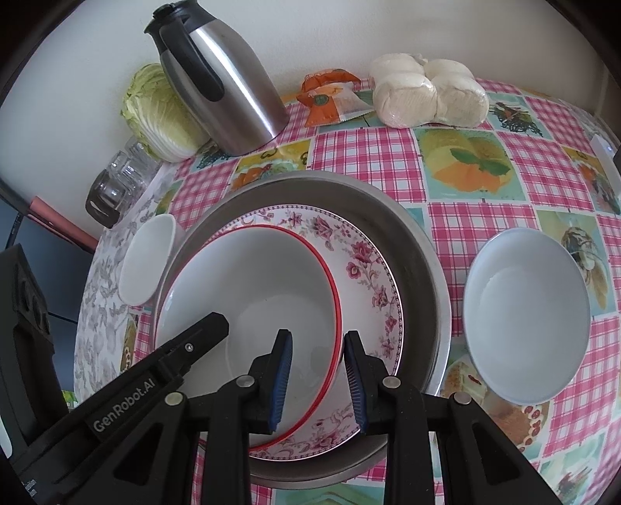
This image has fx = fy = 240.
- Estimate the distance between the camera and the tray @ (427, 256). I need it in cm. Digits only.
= 12.8
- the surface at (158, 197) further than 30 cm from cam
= yes
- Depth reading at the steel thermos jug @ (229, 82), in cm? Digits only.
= 21.5
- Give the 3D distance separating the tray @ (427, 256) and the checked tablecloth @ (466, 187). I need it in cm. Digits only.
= 13.2
